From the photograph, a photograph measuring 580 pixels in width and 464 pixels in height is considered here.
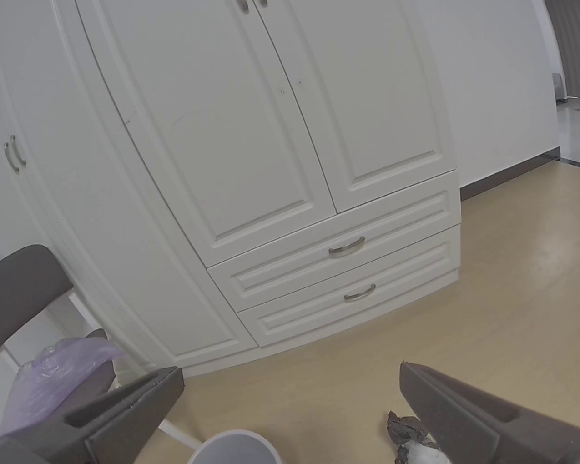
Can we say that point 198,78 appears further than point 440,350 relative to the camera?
No

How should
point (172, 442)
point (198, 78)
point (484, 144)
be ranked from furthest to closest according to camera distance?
1. point (484, 144)
2. point (172, 442)
3. point (198, 78)

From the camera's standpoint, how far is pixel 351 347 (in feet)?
2.430

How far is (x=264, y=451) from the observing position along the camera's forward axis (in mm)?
390

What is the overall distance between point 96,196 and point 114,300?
0.356m

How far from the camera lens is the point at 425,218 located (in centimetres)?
66.5

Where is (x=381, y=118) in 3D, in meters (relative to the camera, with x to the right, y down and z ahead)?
(0.229, -0.288, 0.547)

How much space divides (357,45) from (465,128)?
3.475ft

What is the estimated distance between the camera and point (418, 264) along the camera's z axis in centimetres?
72.5

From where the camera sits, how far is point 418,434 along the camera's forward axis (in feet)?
1.186

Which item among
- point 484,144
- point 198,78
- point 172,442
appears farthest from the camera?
point 484,144

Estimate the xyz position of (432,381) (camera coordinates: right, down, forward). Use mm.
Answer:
(52, 52, 67)

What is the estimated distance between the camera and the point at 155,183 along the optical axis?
0.547 meters

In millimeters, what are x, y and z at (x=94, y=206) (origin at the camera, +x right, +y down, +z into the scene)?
(-545, -82, 542)

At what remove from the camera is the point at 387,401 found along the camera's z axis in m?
0.528

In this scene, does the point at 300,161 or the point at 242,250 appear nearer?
the point at 300,161

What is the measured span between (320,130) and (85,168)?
62.5 cm

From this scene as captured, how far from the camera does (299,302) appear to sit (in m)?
0.731

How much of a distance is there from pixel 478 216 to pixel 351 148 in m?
1.020

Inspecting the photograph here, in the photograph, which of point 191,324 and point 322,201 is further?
point 191,324

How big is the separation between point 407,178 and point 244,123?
0.451 m

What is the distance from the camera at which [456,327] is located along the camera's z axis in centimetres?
63.3

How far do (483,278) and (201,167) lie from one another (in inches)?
40.89
